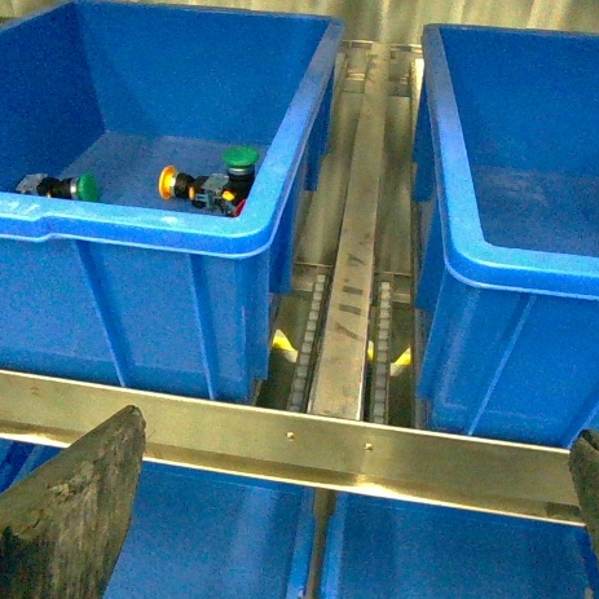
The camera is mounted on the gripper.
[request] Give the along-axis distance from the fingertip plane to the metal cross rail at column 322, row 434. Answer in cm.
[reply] 18.2 centimeters
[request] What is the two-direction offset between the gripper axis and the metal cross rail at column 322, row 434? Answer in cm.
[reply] right by 0.1 centimeters / down by 17.0 centimeters
